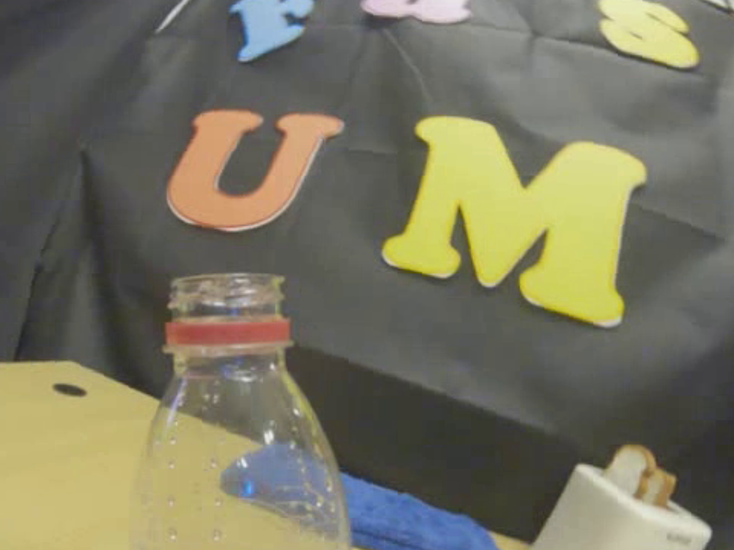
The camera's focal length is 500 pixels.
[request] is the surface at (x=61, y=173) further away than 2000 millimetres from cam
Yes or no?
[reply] No
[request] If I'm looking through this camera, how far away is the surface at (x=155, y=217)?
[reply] Estimated at 923 millimetres.
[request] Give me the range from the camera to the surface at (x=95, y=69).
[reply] 1080 millimetres from the camera.
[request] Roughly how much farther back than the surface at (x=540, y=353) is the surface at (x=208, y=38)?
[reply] 513 millimetres farther.
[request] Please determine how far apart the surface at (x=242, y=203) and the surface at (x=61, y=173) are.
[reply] 566 millimetres or so.
